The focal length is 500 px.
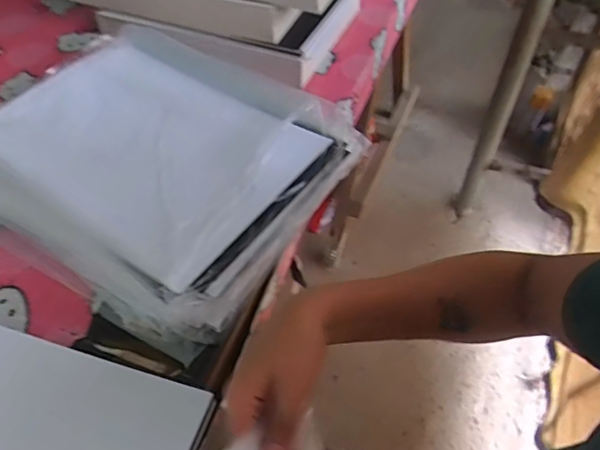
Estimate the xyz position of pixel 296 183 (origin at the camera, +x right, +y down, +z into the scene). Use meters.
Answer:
(-0.004, -0.047, 0.569)

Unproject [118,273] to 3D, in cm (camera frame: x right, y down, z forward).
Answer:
(-18.5, 4.9, 50.7)

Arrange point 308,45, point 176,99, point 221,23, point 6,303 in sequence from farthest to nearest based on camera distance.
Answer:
point 308,45, point 221,23, point 176,99, point 6,303

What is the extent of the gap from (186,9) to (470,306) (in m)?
0.621

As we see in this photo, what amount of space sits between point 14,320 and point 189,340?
0.197 m

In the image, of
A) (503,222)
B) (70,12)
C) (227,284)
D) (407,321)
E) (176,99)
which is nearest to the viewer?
(407,321)

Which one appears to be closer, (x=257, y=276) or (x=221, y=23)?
(x=257, y=276)

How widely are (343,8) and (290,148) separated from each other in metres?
0.510

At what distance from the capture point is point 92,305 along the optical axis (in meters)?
0.541

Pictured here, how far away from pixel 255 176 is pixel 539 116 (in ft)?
7.019

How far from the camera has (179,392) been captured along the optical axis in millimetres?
470

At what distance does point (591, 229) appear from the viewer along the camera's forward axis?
1449 millimetres

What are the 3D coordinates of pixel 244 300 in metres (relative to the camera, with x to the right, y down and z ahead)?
(-0.059, 0.079, 0.527)

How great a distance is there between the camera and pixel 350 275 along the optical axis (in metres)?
1.673

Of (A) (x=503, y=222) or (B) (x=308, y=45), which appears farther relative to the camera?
(A) (x=503, y=222)

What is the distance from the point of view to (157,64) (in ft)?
2.294

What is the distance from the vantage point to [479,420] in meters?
1.374

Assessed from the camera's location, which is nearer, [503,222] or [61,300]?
[61,300]

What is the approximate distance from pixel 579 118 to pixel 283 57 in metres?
1.694

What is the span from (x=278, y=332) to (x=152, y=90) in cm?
43.7

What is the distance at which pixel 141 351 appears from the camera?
511 millimetres

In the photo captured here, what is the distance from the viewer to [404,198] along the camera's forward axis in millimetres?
1925

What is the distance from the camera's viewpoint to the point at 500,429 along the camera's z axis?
1.365 metres
